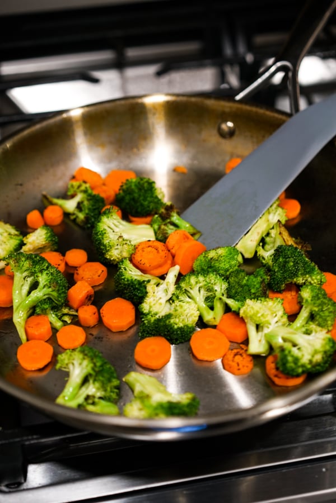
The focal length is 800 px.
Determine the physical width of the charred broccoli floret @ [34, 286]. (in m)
Close to 0.038 meters.

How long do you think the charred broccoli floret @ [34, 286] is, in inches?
Best guess, 2.5 inches.

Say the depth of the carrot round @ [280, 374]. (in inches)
The camera is 19.8 inches from the carrot round @ [280, 374].

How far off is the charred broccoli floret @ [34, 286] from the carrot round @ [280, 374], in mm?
About 187 millimeters, straight-line.

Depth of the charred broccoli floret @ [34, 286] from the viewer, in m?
I'd say 0.573 meters.

